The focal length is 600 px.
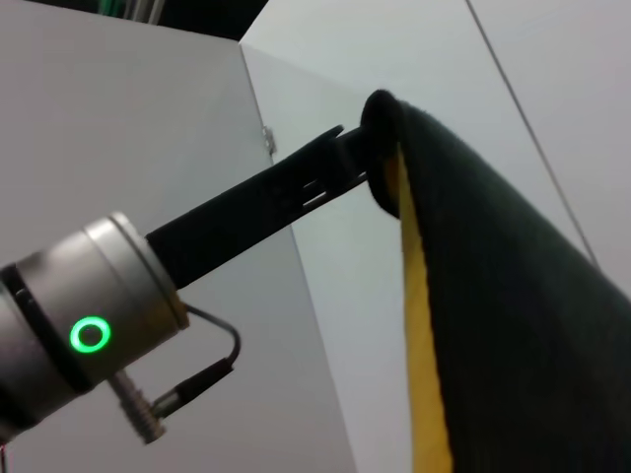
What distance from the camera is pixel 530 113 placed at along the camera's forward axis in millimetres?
531

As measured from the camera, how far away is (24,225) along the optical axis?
2.148 ft

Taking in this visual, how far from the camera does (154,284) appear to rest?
0.758 ft

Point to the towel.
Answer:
(420, 325)

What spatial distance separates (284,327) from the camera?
0.773 meters

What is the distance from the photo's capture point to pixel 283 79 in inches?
34.90

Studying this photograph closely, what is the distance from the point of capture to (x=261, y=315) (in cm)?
76.4

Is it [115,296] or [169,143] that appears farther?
[169,143]

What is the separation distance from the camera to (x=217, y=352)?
0.710m

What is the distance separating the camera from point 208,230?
250 millimetres

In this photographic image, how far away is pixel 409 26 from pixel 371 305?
32.0cm

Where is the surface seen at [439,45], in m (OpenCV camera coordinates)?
(0.120, -0.199, 0.620)

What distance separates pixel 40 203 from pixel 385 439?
18.81 inches

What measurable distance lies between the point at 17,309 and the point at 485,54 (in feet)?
1.601

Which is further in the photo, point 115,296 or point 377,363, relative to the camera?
point 377,363

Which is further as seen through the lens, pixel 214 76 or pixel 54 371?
pixel 214 76

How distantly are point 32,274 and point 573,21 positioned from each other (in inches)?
18.15

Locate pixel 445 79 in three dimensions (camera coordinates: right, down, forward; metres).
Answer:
(0.125, -0.162, 0.612)
